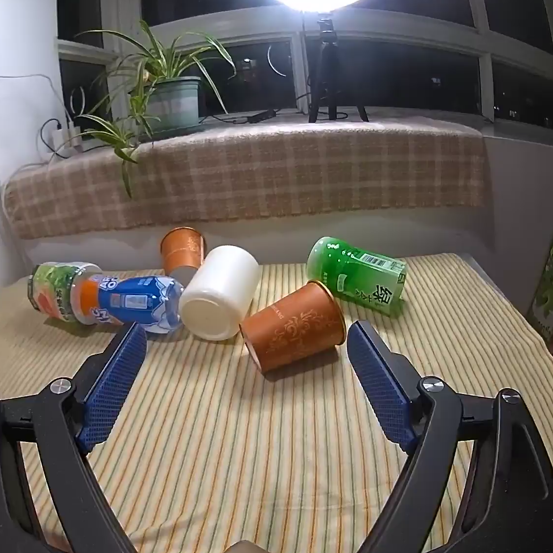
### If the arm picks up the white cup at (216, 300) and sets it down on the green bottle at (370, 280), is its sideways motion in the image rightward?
Yes.

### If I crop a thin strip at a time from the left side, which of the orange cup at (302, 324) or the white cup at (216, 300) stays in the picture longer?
The orange cup.

